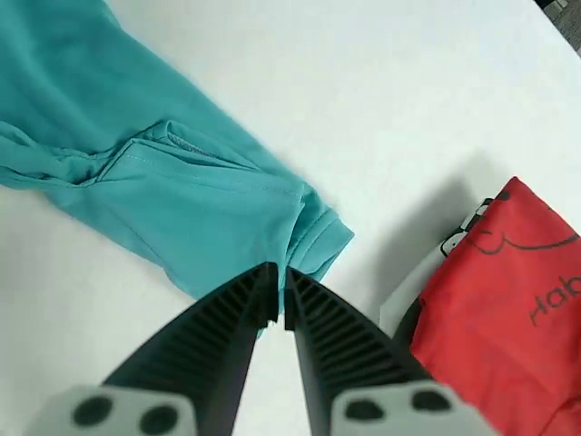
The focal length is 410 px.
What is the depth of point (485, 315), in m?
0.261
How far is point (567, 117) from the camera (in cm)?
33.8
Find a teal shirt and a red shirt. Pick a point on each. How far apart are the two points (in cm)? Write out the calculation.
Teal shirt: at (137, 163), depth ≈ 26.8 cm
Red shirt: at (508, 308), depth ≈ 26.9 cm
Difference in the image plane ≈ 26.1 cm
Depth difference = 26.9 − 26.8 = 0.1 cm
Straight-line distance = √(difference in the image plane² + depth difference²) = √(26.1² + 0.1²) = 26.1 cm
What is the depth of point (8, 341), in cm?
26.1
